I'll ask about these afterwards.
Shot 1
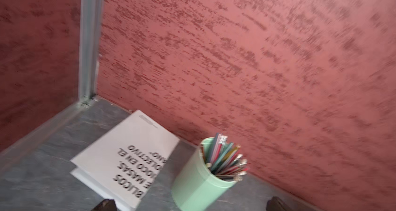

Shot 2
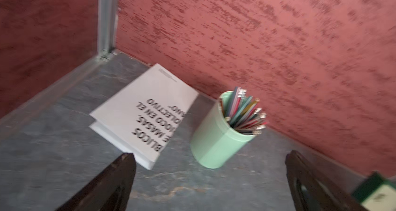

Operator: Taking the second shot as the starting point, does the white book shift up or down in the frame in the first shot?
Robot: down
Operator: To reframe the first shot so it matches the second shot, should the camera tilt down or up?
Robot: down
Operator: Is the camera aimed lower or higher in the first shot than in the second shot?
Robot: higher
